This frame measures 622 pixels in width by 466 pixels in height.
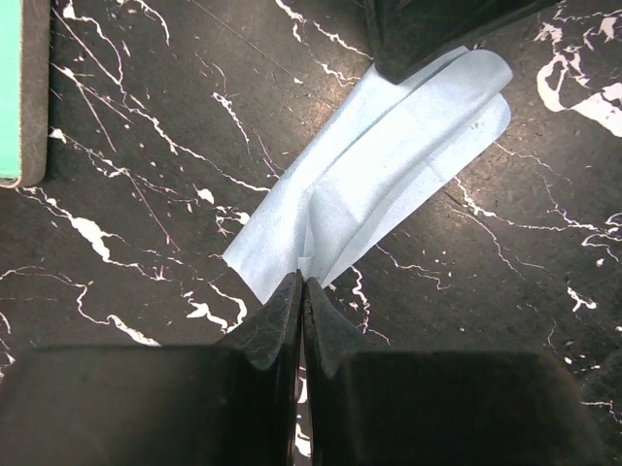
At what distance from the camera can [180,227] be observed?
19.5 cm

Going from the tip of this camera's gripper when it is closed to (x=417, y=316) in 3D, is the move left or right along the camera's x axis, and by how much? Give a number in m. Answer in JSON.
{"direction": "right", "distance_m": 0.058}

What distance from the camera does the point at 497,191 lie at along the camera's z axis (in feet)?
0.562

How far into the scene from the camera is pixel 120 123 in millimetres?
187

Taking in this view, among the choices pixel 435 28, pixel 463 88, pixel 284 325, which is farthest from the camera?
pixel 463 88

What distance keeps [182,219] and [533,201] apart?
0.547 ft

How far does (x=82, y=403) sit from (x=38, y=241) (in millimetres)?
218

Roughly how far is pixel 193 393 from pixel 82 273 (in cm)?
21.0

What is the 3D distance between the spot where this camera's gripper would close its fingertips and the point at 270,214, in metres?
0.047

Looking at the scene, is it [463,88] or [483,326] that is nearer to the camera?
[463,88]

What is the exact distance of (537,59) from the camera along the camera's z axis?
0.157m

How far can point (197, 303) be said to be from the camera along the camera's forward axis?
7.99 inches

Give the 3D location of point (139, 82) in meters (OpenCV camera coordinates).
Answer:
(-0.079, -0.073, 0.181)

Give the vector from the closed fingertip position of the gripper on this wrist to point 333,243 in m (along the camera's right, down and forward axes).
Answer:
(0.016, -0.015, 0.029)

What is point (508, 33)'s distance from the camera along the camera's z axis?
15.7 cm

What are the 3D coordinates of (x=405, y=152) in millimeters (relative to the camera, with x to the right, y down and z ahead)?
(45, -36, 167)

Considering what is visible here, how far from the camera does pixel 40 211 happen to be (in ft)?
0.665

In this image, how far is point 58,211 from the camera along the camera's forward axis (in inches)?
7.93

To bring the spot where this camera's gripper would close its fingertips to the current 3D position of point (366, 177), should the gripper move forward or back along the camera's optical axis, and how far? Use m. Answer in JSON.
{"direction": "forward", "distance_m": 0.022}

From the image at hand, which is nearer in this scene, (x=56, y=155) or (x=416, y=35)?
(x=416, y=35)

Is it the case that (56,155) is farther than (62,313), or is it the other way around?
(62,313)

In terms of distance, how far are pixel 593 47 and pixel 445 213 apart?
88 millimetres

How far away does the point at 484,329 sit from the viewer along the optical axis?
0.186m

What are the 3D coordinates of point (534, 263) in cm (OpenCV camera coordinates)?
(10.7, 1.3, 17.6)

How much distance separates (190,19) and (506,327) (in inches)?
8.19

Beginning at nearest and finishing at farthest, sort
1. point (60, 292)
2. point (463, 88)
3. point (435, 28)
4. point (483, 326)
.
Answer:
1. point (435, 28)
2. point (463, 88)
3. point (483, 326)
4. point (60, 292)

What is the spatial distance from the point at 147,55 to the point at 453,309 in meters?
0.190
